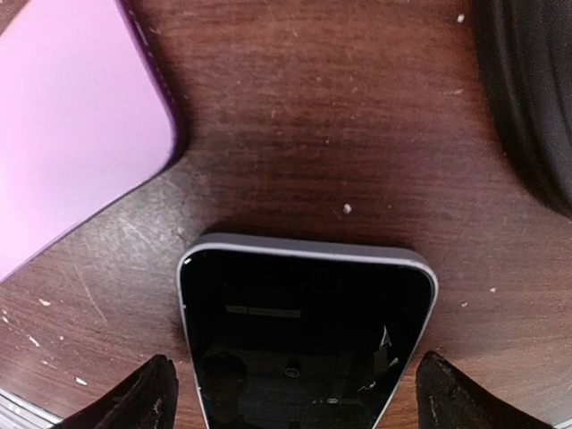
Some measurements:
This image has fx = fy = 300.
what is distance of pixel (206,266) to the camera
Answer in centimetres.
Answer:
7.7 centimetres
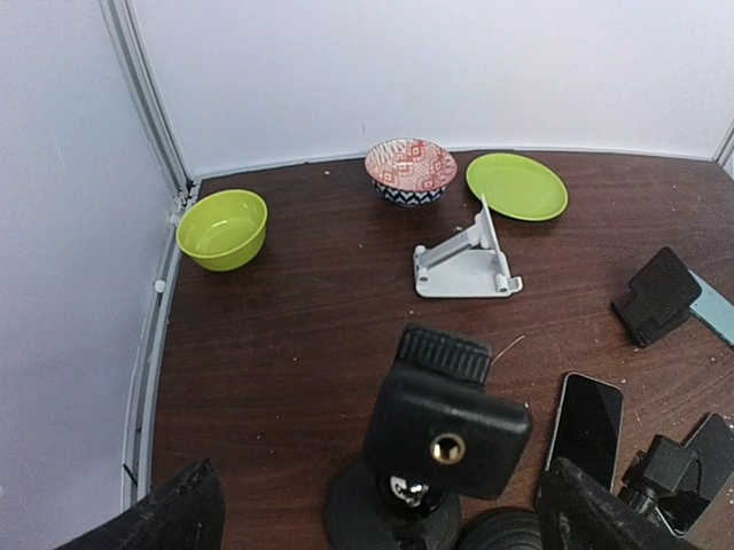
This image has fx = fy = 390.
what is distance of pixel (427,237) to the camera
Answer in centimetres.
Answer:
47.3 centimetres
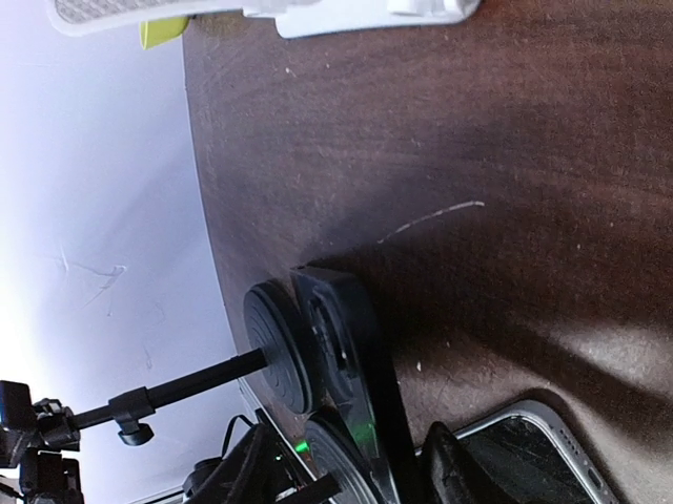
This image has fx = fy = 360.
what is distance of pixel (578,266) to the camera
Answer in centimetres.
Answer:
7.4 centimetres
